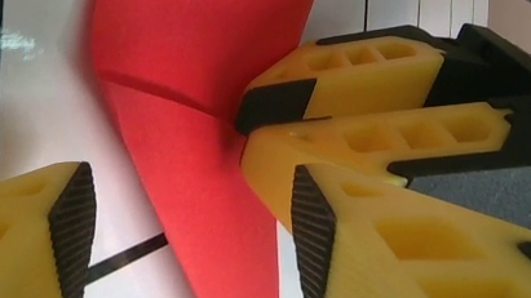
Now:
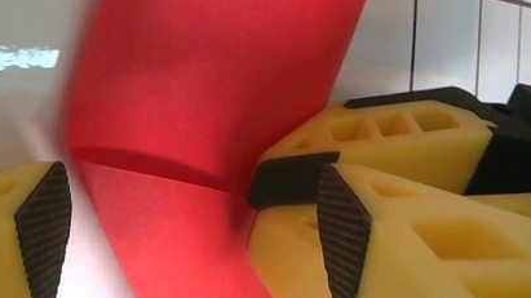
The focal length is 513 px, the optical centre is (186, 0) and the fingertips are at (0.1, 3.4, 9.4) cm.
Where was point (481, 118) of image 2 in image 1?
[434, 47]
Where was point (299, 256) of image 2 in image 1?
[291, 165]
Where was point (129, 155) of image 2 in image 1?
[141, 82]
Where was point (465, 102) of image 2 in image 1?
[420, 37]
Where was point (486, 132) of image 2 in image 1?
[439, 57]
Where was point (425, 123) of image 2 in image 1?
[388, 53]
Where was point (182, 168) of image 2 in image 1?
[184, 96]
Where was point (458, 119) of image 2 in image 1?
[415, 49]
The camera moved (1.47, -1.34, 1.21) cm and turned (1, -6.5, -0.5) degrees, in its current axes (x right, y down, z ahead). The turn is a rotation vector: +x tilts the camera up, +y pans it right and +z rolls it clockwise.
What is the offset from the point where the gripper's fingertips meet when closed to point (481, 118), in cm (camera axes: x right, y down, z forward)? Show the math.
Match in image 1: (434, 47)
Lens distortion: small
With the camera's turn undone = (434, 47) rotated by (-1, 6.5, 0.5) degrees = (510, 62)
Parallax in y = 62 - 118 = -56 px
Pixels from centre = 62 - 0 = 62 px
Depth = (focal length * move down - pixels from centre * move ahead) / parallax = (513 * (-1.34) - 62 * 1.21) / (-56) = (-687.42 - 75.02) / (-56) = -762.44 / (-56) = 13.6 cm
Right of the camera = (x - centre x) * depth / focal length = (481 - 186) * 13.6 / 513 = 7.8 cm
Down from the camera = (y - centre y) * depth / focal length = (118 - 0) * 13.6 / 513 = 3.1 cm
Offset = (right, down, depth) - fingertips = (7.8, 3.1, 13.6) - (0.1, 3.4, 9.4) = (7.7, -0.3, 4.2) cm
Would the fingertips close on that exact spot? no
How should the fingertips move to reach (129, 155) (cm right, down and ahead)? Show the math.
Match in image 1: (141, 82)
Lens distortion: small
With the camera's turn undone = (141, 82) rotated by (-1, 6.5, 0.5) degrees = (199, 91)
Parallax in x = 199 - 129 = 70 px
Pixels from centre = 199 - 186 = 13 px
Depth = (focal length * move right - pixels from centre * move ahead) / parallax = (513 * 1.47 - 13 * 1.21) / 70 = (754.11 - 15.73) / 70 = 738.38 / 70 = 10.5 cm
Right of the camera = (x - centre x) * depth / focal length = (129 - 186) * 10.5 / 513 = -1.2 cm
Down from the camera = (y - centre y) * depth / focal length = (155 - 0) * 10.5 / 513 = 3.2 cm
Offset = (right, down, depth) - fingertips = (-1.2, 3.2, 10.5) - (0.1, 3.4, 9.4) = (-1.3, -0.2, 1.1) cm
Would the fingertips close on that exact spot? maybe
